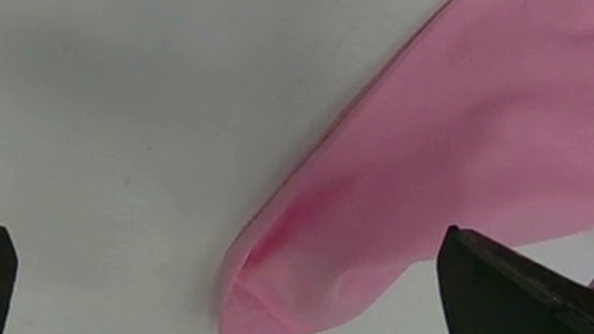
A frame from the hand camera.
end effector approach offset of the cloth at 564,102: 0.094 meters
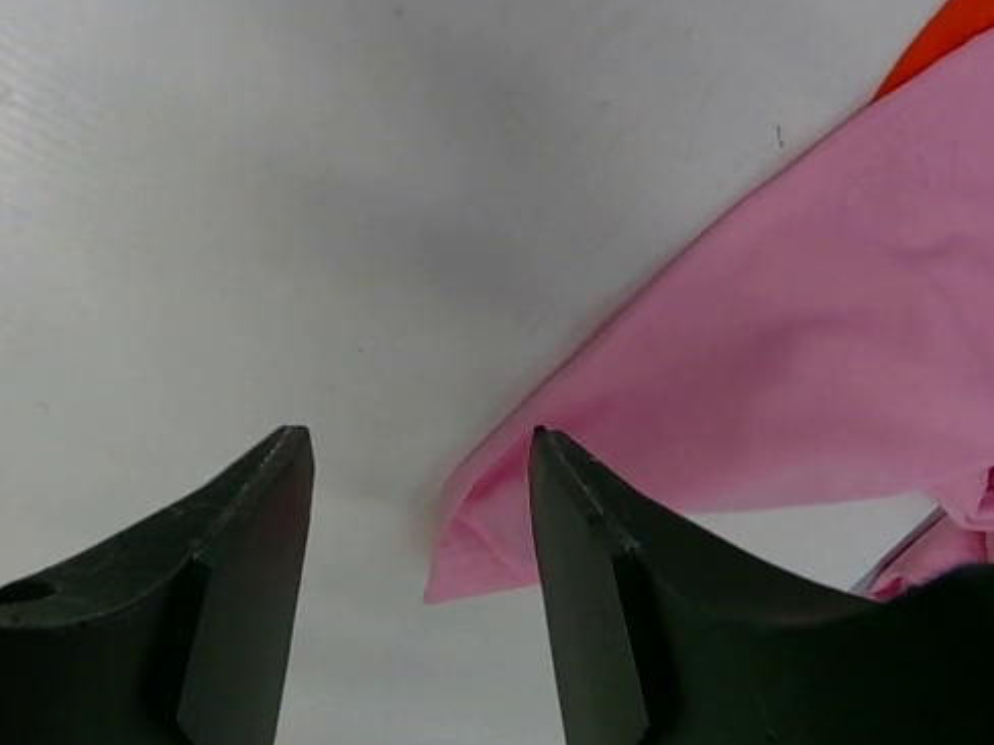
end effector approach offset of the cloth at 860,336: 0.064 meters
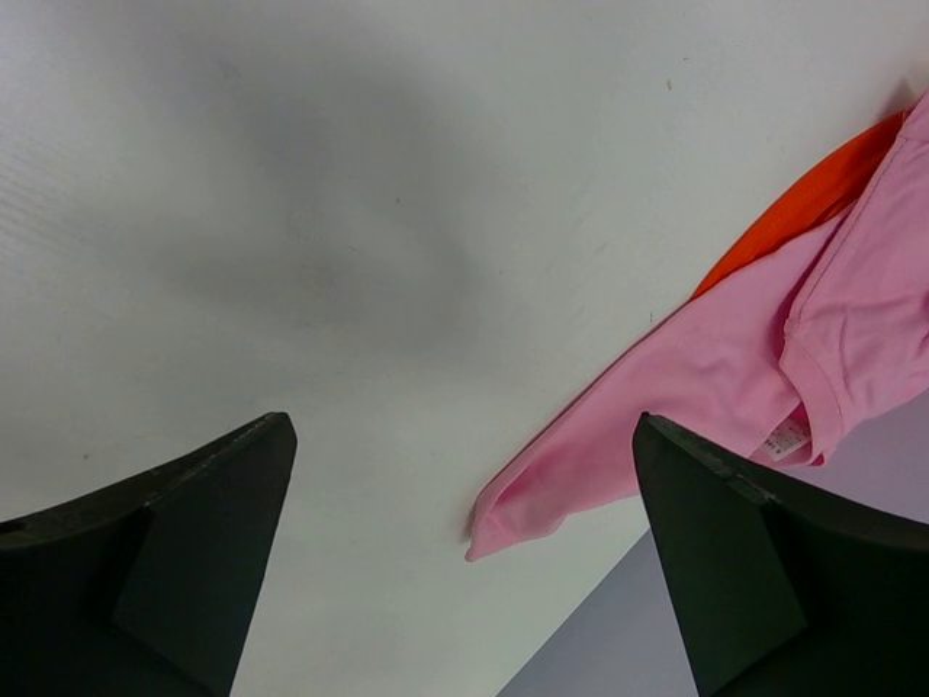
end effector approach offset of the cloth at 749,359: 0.139 meters
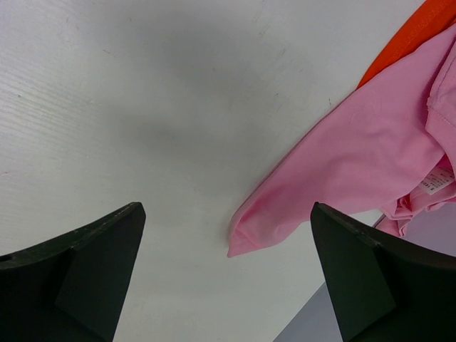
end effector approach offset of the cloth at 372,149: 0.099 meters
